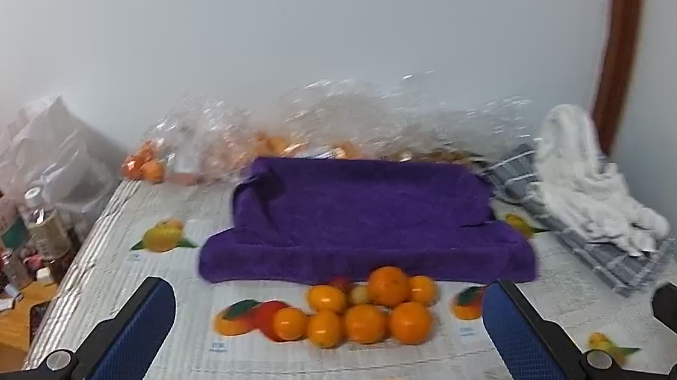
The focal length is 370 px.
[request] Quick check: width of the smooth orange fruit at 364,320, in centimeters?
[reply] It's about 3.8 centimeters across.
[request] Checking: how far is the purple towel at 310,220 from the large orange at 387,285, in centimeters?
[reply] approx 16.7 centimeters
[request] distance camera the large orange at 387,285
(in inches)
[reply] 13.3 inches.
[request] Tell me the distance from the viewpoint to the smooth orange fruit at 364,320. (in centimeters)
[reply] It's roughly 31.8 centimeters from the lens.
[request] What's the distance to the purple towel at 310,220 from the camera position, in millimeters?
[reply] The depth is 477 millimeters.
